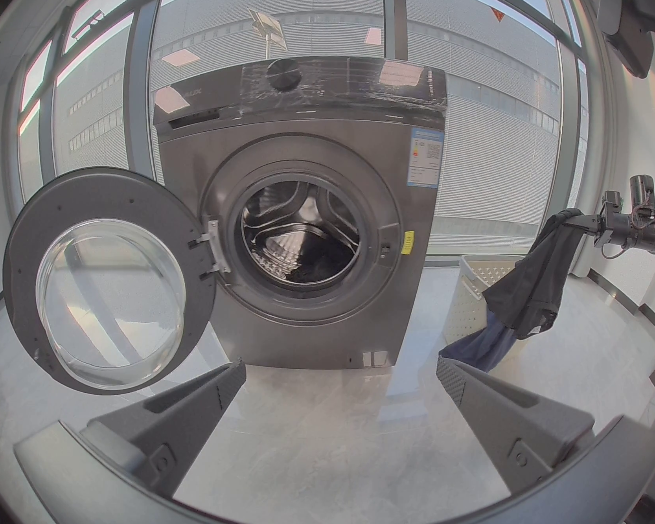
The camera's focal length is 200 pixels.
- Estimate how far from the lens the drum at (301,245) is.
- 71.3 cm
- Report the depth value at the point at (330,177).
- 37.2 cm
- is the point at (365,393) behind the dark blue garment at (478,346) depth-wise
(Y/N)
- Y
- Can you tell me whether the point at (432,367) or the point at (346,162) is closer to the camera?
- the point at (346,162)
- Depth reading at the point at (493,242)?
- 130.1 cm
- which is nearer, the point at (188,318) or the point at (285,324)
- the point at (188,318)
